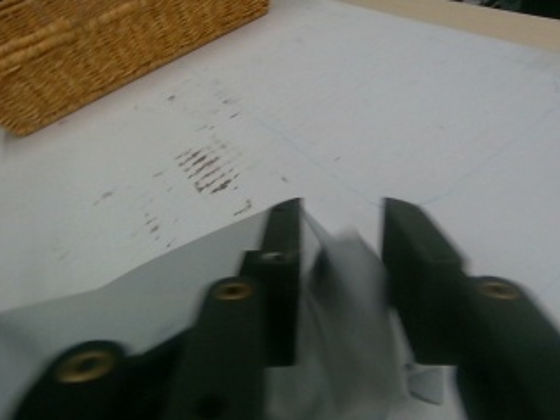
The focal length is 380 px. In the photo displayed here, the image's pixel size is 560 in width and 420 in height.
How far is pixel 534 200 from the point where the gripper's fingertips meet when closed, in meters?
0.146

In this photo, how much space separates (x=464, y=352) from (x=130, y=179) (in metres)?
0.305

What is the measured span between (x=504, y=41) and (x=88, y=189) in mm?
374

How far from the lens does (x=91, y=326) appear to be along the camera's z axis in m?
0.221

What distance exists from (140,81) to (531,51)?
16.05 inches

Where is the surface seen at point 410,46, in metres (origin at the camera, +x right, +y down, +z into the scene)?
(0.122, -0.153, 0.345)

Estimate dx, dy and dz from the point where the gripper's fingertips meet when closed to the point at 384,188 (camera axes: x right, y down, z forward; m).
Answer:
(0.048, -0.020, 0.121)

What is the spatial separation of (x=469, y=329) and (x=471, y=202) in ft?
0.535

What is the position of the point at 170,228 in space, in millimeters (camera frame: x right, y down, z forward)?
(-73, 12, 264)

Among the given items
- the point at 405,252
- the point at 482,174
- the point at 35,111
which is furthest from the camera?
the point at 35,111

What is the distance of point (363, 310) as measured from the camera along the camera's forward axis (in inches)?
4.09

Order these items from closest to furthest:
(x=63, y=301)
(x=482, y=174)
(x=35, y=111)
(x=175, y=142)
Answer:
(x=482, y=174), (x=63, y=301), (x=175, y=142), (x=35, y=111)

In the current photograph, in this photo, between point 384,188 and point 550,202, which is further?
point 384,188

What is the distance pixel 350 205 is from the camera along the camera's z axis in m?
0.230

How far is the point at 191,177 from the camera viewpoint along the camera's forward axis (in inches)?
11.74

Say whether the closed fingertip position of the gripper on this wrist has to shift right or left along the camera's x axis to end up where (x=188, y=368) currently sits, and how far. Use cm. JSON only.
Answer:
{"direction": "left", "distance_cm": 3.0}

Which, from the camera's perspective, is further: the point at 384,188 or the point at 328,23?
the point at 328,23

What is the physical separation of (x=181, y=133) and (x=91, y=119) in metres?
0.141

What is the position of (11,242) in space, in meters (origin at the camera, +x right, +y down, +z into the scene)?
(-0.206, 0.025, 0.308)

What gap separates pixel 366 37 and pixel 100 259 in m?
0.320

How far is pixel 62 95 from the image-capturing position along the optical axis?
0.435m

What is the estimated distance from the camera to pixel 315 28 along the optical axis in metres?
0.433

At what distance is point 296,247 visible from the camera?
0.085m

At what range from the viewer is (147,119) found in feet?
1.279

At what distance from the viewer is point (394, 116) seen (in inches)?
10.97

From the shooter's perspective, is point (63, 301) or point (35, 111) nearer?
point (63, 301)

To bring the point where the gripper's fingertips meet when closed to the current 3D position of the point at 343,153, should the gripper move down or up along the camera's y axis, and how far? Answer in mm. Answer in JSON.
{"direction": "up", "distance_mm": 46}
